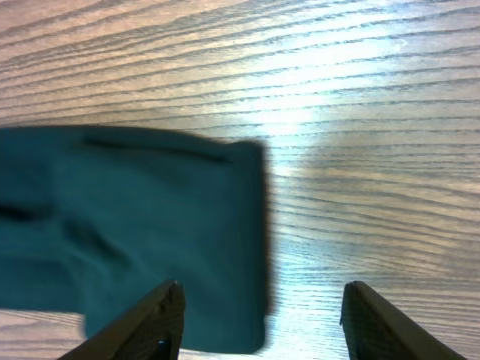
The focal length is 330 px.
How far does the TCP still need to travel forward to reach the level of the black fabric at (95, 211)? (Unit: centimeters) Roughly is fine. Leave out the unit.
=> 16
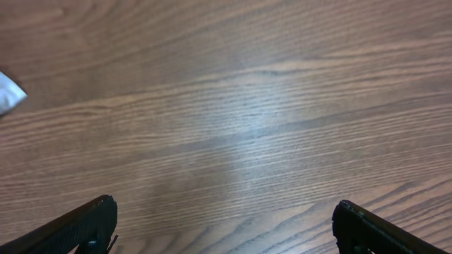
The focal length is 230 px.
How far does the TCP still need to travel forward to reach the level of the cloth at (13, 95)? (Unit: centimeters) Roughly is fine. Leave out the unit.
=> 17
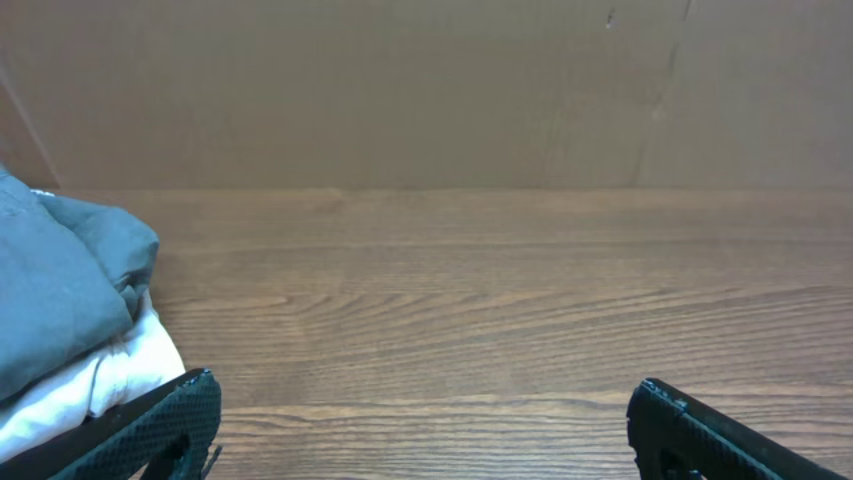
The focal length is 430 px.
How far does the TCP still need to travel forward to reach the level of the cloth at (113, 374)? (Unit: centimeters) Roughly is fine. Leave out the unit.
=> 13
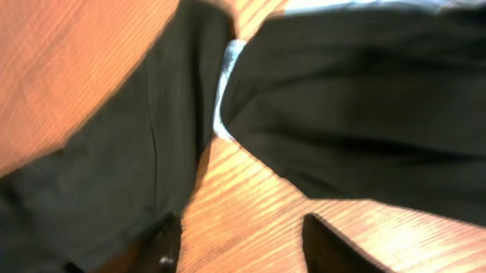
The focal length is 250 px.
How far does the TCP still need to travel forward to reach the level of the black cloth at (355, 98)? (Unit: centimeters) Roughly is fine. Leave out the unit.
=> 11
